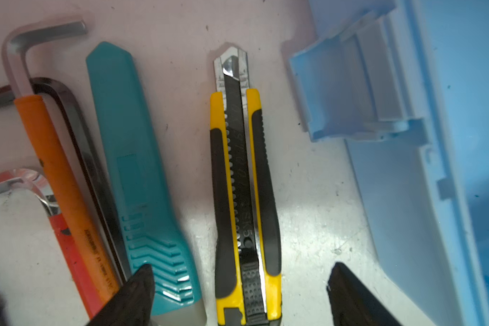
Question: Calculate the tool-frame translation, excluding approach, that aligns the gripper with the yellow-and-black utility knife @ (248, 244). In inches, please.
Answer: right by 0.2, down by 0.9

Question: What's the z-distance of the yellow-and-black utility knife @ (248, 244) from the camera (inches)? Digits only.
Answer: 5.4

